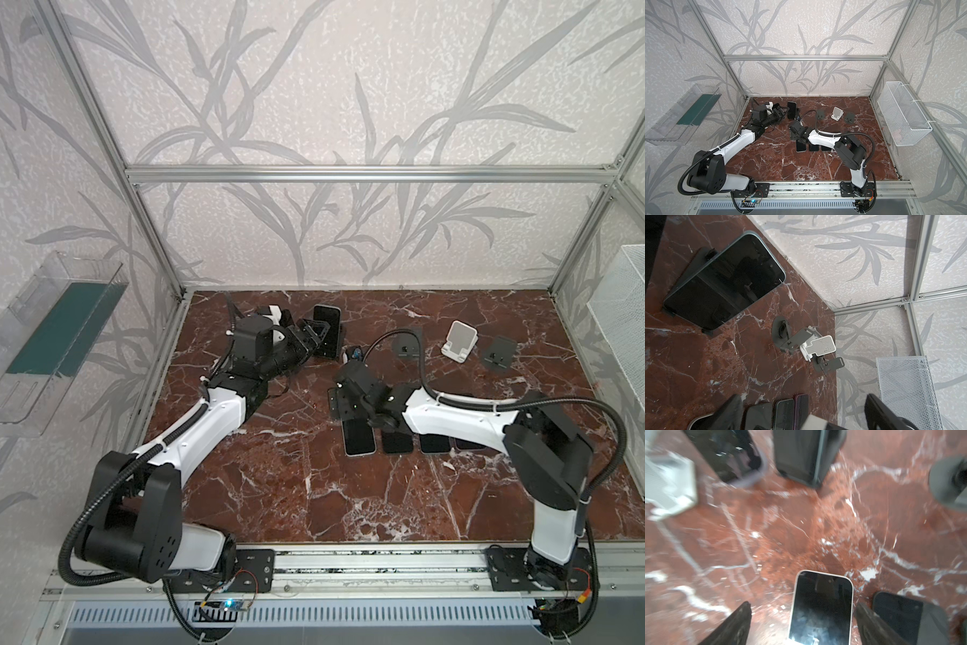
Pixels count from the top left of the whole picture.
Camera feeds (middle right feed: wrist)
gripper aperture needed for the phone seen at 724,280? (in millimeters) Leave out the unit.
72
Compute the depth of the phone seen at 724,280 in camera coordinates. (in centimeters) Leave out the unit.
18.2
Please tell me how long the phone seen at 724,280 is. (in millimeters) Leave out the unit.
146
